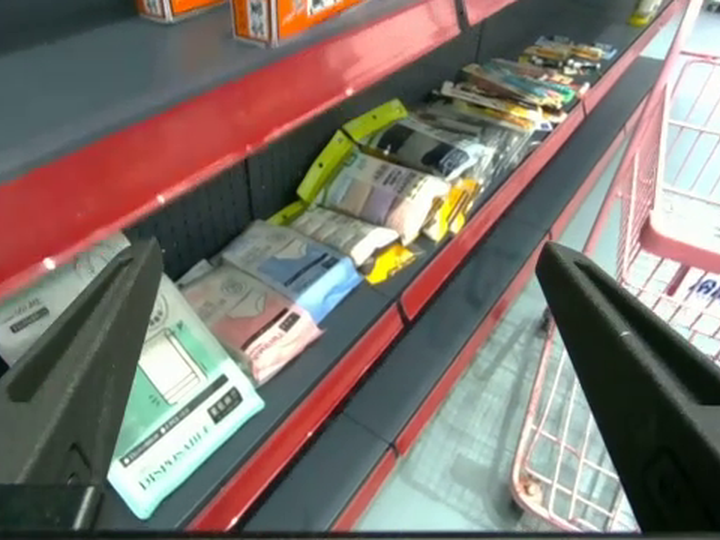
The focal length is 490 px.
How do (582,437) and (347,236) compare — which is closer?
(347,236)

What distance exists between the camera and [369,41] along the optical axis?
14.21 inches

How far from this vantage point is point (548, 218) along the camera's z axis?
1543mm

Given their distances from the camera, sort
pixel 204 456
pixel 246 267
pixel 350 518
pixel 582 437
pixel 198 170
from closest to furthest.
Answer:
1. pixel 198 170
2. pixel 204 456
3. pixel 246 267
4. pixel 350 518
5. pixel 582 437

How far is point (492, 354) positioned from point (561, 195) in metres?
0.632

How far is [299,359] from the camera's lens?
645mm

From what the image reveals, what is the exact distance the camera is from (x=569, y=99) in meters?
1.247

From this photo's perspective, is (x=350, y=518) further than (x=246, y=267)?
Yes

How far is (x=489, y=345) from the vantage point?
132.3 centimetres

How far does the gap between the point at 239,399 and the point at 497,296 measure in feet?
2.920

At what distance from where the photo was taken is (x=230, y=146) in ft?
0.924

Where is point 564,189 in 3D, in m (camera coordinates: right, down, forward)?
(0.652, -0.256, 1.658)

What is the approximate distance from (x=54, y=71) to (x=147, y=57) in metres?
0.056

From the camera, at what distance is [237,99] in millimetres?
281

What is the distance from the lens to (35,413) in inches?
2.93

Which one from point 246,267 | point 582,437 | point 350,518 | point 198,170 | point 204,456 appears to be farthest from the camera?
point 582,437

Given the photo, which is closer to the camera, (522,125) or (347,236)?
(347,236)

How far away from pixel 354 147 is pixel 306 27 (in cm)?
56.8

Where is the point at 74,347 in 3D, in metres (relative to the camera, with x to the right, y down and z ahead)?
(-0.054, 0.015, 0.090)

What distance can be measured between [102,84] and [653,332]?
0.934ft

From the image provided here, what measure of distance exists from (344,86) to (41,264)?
8.94 inches

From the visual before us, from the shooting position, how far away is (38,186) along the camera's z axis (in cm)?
20.8

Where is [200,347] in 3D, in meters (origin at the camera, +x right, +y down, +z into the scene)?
(-0.184, 0.090, 0.557)
